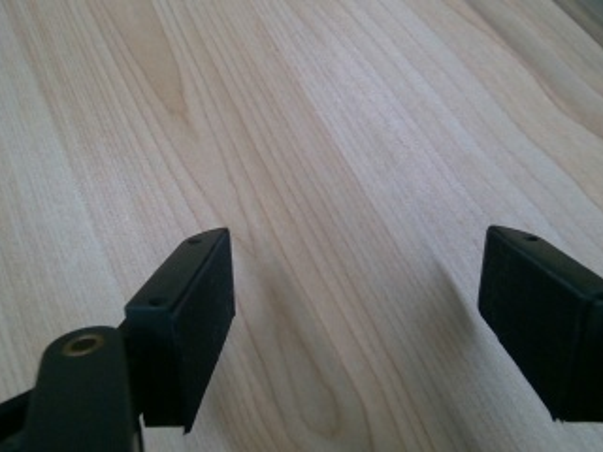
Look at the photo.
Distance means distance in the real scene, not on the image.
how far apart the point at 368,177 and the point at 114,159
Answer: 3.2in
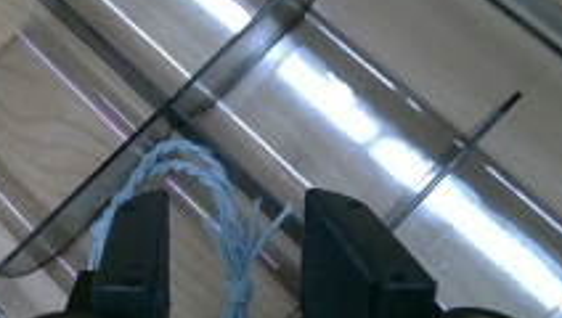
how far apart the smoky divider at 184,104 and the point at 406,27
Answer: 2.8in
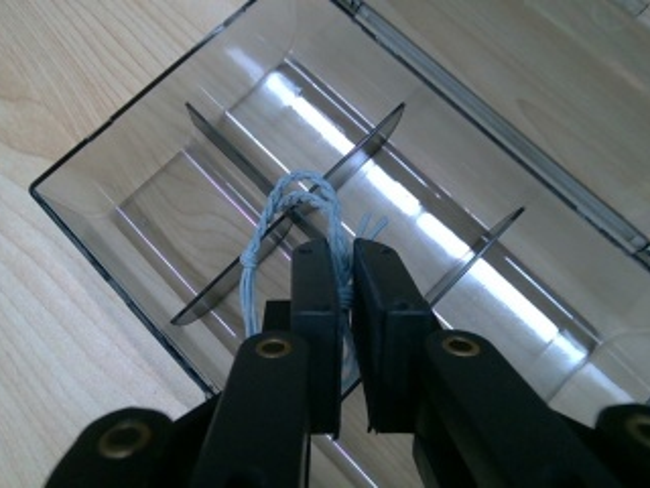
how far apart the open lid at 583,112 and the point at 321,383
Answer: 7.4in
